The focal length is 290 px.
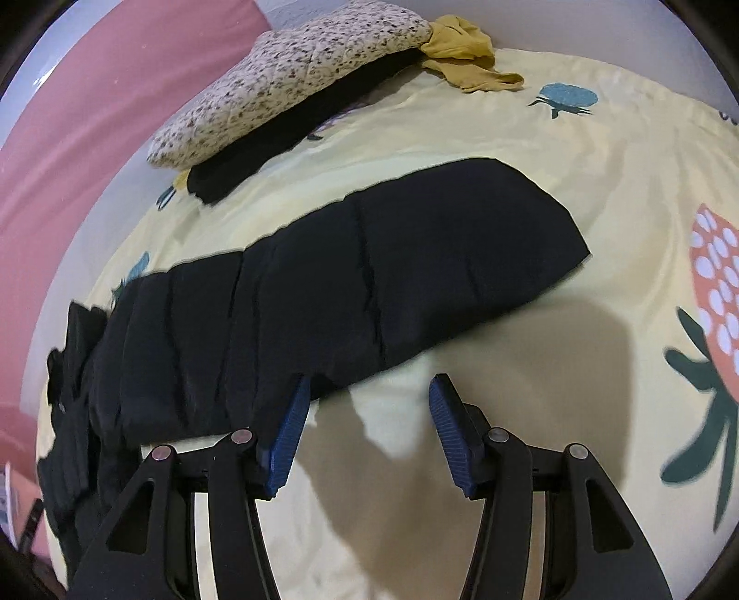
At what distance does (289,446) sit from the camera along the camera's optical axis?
0.084 m

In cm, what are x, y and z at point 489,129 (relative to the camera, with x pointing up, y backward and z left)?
(17.6, -21.8, -11.8)

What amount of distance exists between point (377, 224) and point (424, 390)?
90 mm

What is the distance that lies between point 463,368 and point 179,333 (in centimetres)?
16.9

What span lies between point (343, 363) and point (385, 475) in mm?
53

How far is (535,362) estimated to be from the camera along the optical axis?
0.099 metres

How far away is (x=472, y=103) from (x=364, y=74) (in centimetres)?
22.4

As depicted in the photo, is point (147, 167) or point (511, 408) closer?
point (511, 408)

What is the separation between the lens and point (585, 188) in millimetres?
127

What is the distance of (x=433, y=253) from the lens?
0.130 m

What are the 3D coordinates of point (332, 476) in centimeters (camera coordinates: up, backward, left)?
(-7.1, -10.6, 1.5)

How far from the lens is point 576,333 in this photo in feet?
0.313

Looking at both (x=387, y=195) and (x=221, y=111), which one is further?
(x=221, y=111)

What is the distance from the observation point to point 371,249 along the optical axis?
0.473 feet

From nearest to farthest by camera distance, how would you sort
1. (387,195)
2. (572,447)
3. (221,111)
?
1. (572,447)
2. (387,195)
3. (221,111)

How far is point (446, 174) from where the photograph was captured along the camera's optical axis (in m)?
0.150

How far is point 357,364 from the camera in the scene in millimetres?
126
